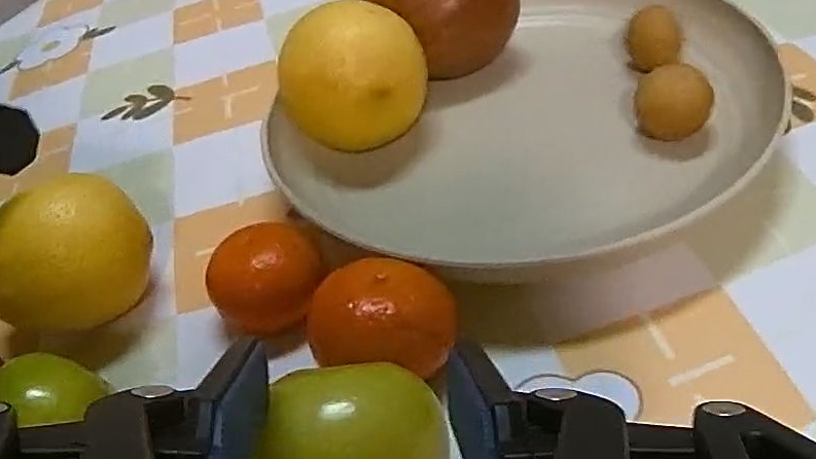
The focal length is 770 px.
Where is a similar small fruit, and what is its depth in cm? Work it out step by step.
Location: (262, 276)
Opposite edges: (238, 329), (287, 222)
Span in the image = √((287 - 238)² + (329 - 222)²) = 118 px
Physical span ≈ 3.6 cm
Depth = focal length × physical span / span in the image = 770 × 3.6 / 118 = 23.5 cm
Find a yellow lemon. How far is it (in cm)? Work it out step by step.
Location: (353, 62)
Opposite edges: (278, 75), (427, 75)
Span in the image = 427 - 278 = 149 px
Physical span ≈ 5.5 cm
Depth = focal length × physical span / span in the image = 770 × 5.5 / 149 = 28.4 cm
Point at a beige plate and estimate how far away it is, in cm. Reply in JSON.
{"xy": [525, 169], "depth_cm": 26.8}
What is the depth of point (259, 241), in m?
0.235
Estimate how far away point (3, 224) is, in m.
0.236
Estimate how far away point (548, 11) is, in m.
0.338
